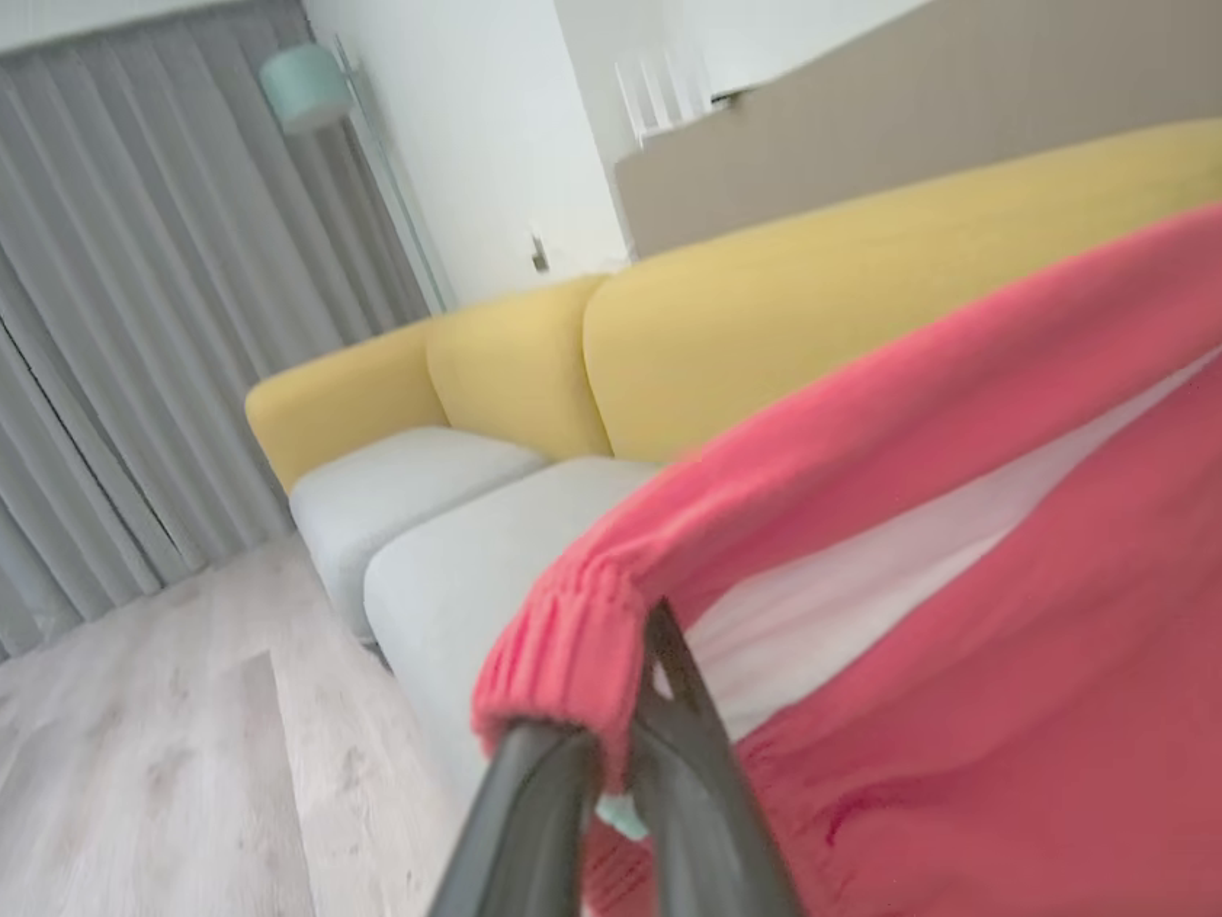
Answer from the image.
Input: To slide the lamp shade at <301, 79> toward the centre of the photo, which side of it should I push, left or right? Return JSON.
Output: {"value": "left"}
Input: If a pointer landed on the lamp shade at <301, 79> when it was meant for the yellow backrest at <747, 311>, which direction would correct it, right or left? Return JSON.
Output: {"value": "right"}
